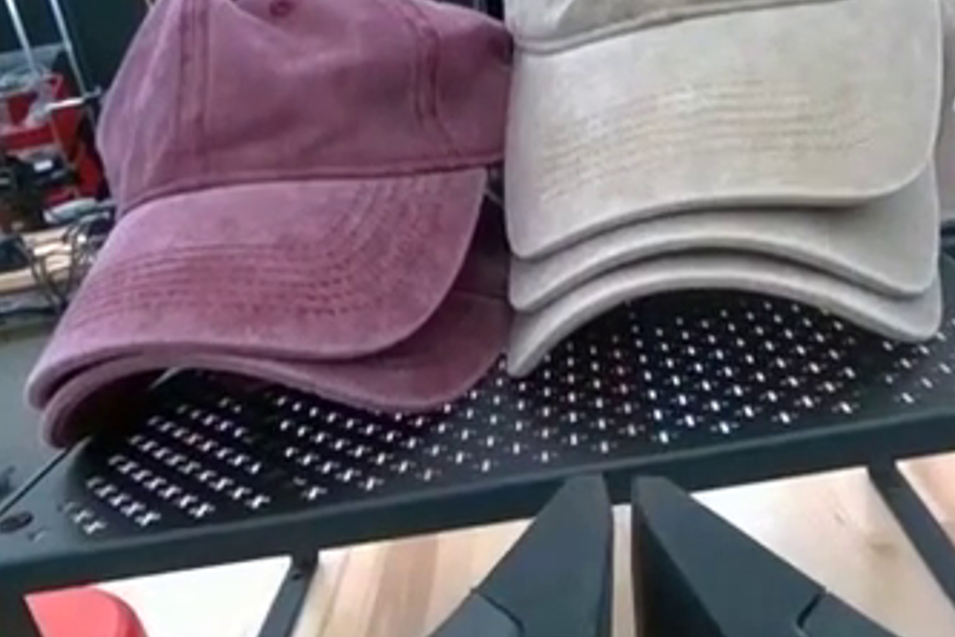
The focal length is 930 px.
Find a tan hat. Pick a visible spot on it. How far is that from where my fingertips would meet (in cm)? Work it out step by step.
Where the fingertips would meet: at (627, 527), depth ≈ 11.0 cm
Tan hat: at (721, 21), depth ≈ 28.1 cm
Forward = object depth - fingertip depth = 28.1 - 11.0 = 17.1 cm
Right of the fingertips ≈ 4.4 cm
Down from the fingertips ≈ -12.3 cm
Total distance = √(forward² + right² + down²) = √(17.1² + 4.4² + (-12.3)²) = 21.5 cm
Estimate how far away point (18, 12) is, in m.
4.769
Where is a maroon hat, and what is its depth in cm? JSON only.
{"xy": [308, 98], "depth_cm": 30.2}
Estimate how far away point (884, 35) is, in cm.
28.1
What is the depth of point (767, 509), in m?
0.459
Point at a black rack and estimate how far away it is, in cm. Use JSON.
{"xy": [715, 388], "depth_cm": 26.8}
